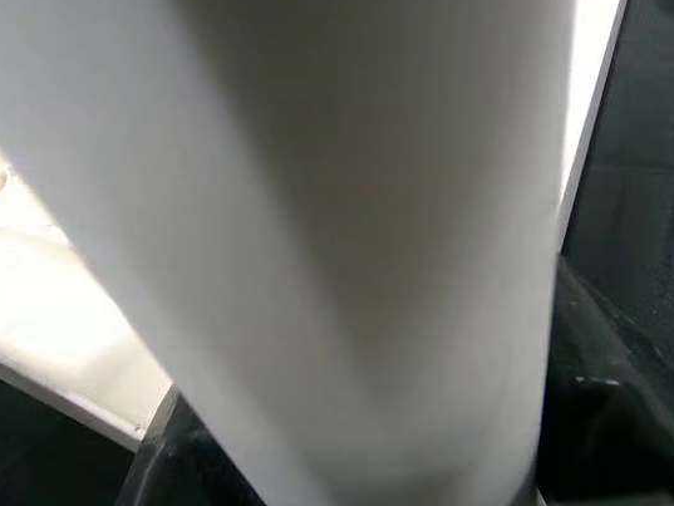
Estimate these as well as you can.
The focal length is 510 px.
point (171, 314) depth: 62 mm
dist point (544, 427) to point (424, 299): 25 mm
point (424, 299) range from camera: 60 mm
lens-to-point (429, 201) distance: 54 mm
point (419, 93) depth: 49 mm
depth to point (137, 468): 67 mm
